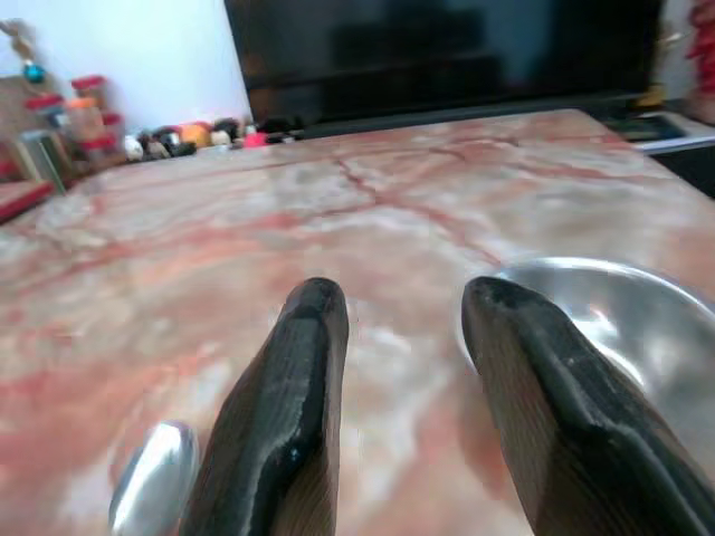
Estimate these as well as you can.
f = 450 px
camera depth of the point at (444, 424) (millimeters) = 231
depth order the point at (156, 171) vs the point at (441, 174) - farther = point at (156, 171)
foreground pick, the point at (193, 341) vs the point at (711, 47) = point at (193, 341)
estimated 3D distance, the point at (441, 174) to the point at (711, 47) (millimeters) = 927
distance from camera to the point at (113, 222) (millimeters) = 604
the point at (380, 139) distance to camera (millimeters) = 770
